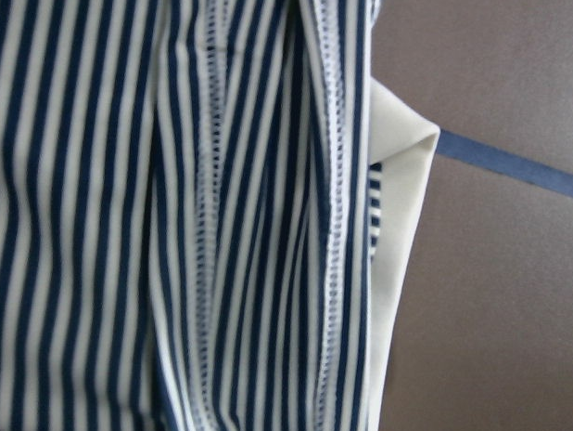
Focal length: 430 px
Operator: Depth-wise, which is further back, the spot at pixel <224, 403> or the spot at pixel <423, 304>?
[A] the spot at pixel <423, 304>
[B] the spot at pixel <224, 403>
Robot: A
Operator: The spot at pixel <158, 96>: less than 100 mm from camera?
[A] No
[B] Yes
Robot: A
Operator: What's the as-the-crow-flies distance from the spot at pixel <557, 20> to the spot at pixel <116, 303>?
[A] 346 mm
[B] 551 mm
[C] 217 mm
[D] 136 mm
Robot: C
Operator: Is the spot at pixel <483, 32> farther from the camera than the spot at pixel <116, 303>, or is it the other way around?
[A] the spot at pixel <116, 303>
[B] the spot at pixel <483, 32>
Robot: B
